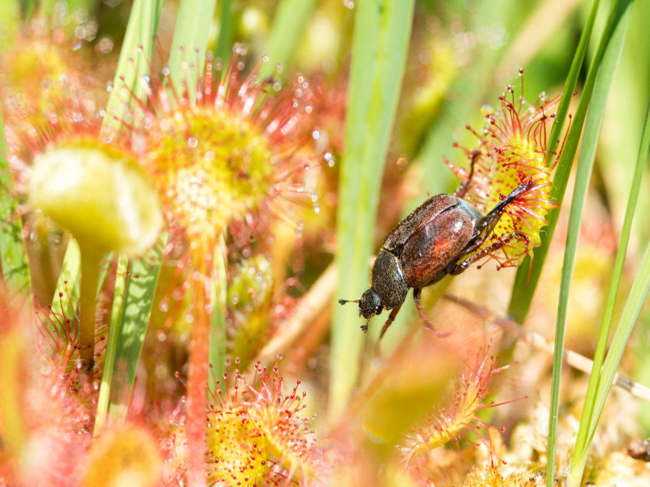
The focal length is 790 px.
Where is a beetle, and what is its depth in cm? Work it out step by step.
Pixel: (430, 250)
Edge pixels: (360, 309), (532, 182)
Size in the image = sqrt((532 - 360)^2 + (309 - 182)^2) = 214 px
Actual size: about 1.4 cm
Depth = focal length * actual size / size in the image = 790 * 1.4 / 214 = 5.2 cm
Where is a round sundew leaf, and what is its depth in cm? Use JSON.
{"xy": [96, 197], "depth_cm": 3.9}
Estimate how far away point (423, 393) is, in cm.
4.1
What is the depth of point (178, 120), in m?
0.053
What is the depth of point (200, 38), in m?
0.056
